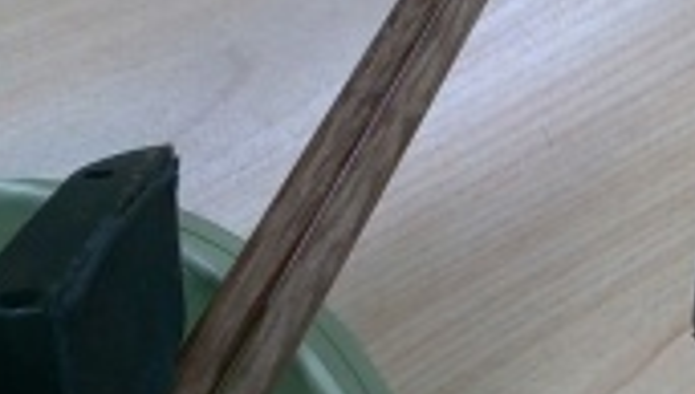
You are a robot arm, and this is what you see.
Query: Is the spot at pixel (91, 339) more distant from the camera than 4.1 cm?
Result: Yep.
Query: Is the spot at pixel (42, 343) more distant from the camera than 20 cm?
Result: Nope.
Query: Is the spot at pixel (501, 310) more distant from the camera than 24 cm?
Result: Nope.
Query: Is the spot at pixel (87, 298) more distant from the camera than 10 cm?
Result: Nope.
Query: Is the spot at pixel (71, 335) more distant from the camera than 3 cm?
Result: Yep.
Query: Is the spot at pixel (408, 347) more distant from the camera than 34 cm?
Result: Nope.
